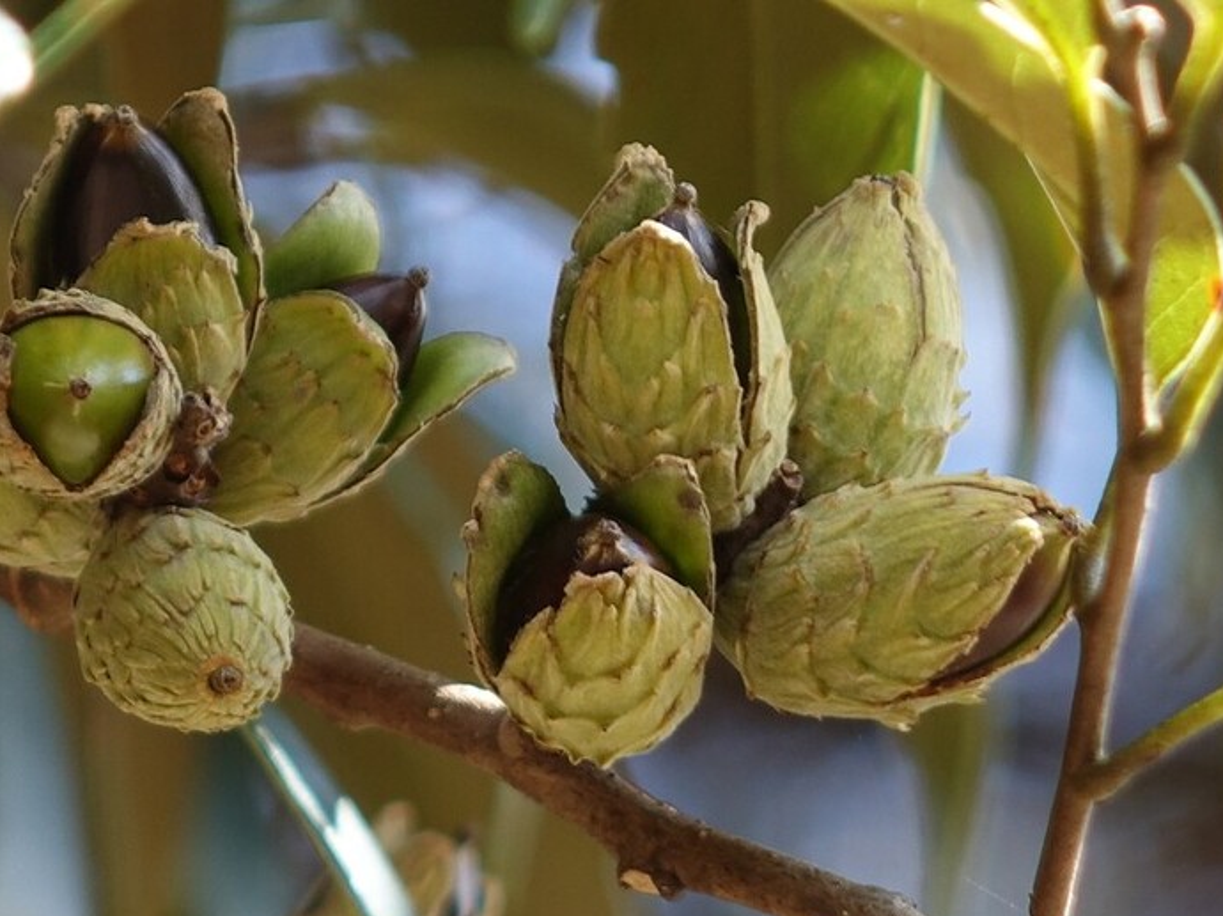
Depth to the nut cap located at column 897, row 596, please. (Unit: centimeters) 11.7 centimetres.
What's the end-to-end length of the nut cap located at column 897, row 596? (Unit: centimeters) 1.7 centimetres.
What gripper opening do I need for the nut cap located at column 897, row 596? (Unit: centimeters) 1.0 centimetres.
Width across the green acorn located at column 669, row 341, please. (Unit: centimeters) 1.1 centimetres.
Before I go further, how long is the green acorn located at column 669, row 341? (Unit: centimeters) 1.8 centimetres.
